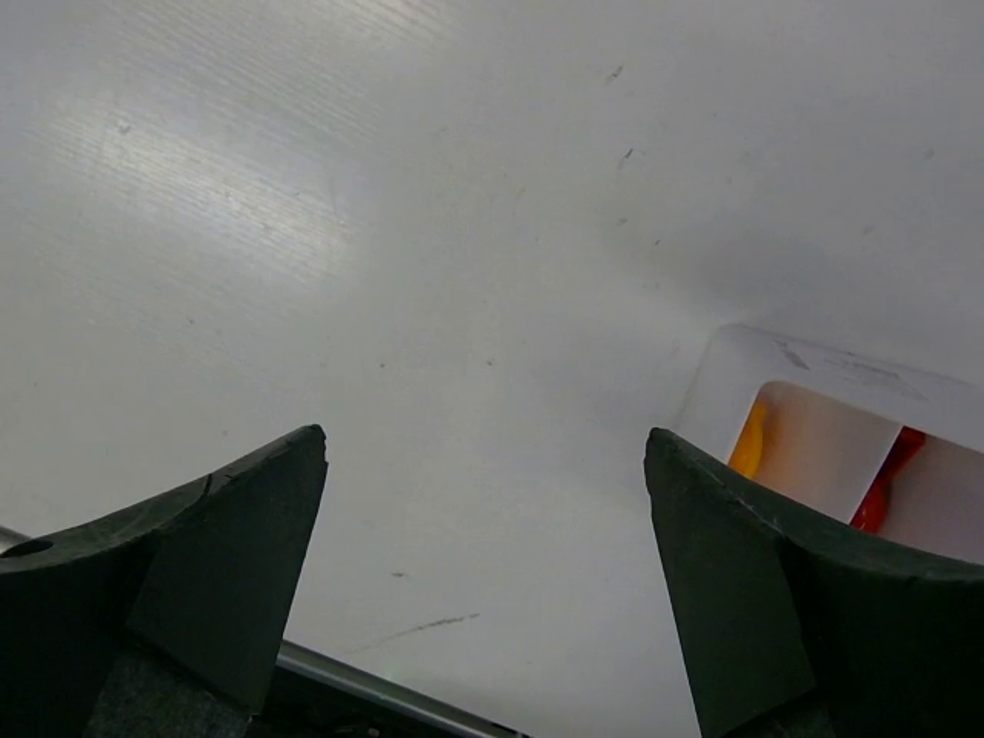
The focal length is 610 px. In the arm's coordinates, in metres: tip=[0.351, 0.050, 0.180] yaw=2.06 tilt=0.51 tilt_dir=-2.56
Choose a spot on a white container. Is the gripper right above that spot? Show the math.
White container: at (711, 385)
Where the gripper would land: (516, 283)
Offset right in the image ~ 0.096 m
Offset up in the image ~ -0.045 m
Image right, in the arm's axes = (cos(yaw), sin(yaw)) = (cos(2.06), sin(2.06)) = (-0.470, 0.883)
Image up, in the arm's axes = (-sin(yaw), cos(yaw)) = (-0.883, -0.470)
Move = offset right * image right + offset up * image up = 0.096 * (-0.470, 0.883) + (-0.045) * (-0.883, -0.470) = (-0.005, 0.106) m
New position = tip + move = (0.351, 0.050) + (-0.005, 0.106) = (0.346, 0.156) m
Length of the move = sqrt((-0.005)**2 + 0.106**2) = 0.106 m
Lined up (within 0.02 m)? 0.106 >= 0.02, so no
